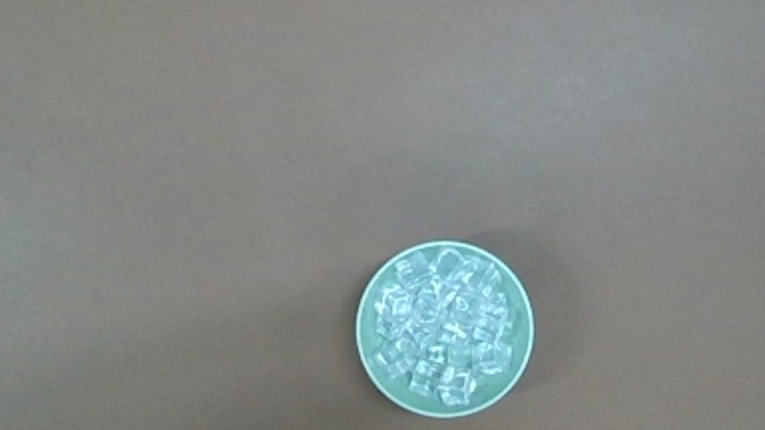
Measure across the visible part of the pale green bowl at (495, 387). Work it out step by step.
True span ≈ 13.4 cm
Edge pixels: (357, 329), (532, 329)
Span in the image = 532 - 357 = 175 px
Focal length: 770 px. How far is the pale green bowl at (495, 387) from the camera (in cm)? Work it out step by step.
Distance = focal length · true span / span in the image = 770 · 13.4 / 175 = 59.0 cm
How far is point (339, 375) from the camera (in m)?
0.634
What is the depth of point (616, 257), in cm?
63.1
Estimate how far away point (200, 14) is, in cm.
62.7
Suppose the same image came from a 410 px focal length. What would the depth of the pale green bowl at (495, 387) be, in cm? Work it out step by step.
Distance = focal length · true span / span in the image = 410 · 13.4 / 175 = 31.4 cm
